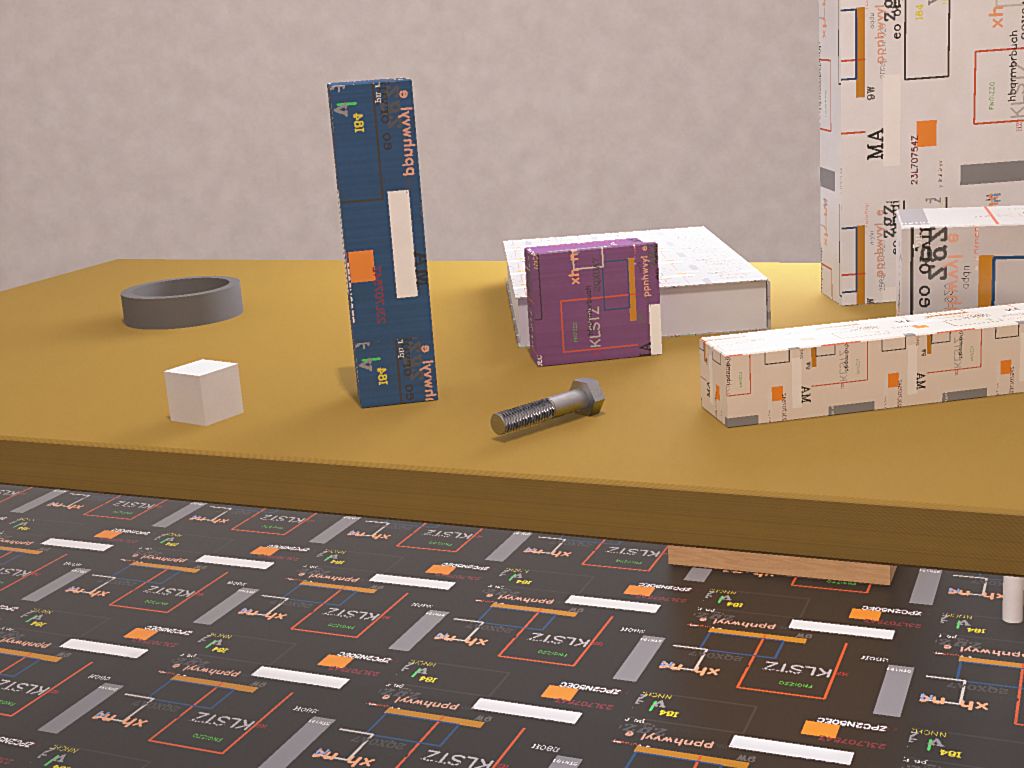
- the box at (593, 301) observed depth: 835 millimeters
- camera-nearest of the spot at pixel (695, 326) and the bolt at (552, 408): the bolt at (552, 408)
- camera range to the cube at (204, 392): 758 millimeters
